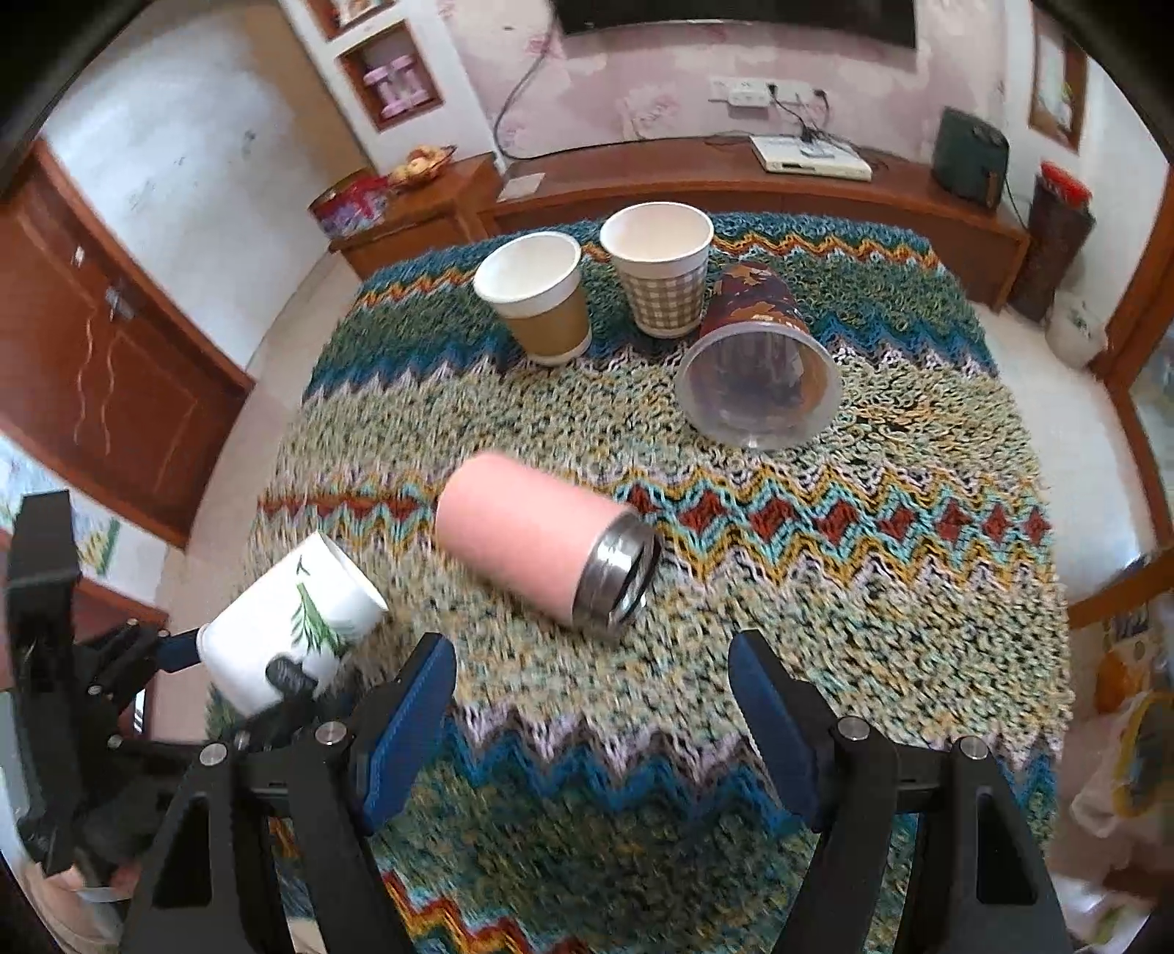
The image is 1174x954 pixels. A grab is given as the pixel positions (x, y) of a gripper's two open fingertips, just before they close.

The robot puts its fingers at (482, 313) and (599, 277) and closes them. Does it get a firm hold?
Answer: Yes

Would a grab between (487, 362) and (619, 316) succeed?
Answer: No

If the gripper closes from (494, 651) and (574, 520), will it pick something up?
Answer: No

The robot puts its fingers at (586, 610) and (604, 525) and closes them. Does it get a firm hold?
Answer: No

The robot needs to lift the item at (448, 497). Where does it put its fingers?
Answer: [[506, 616], [587, 480]]

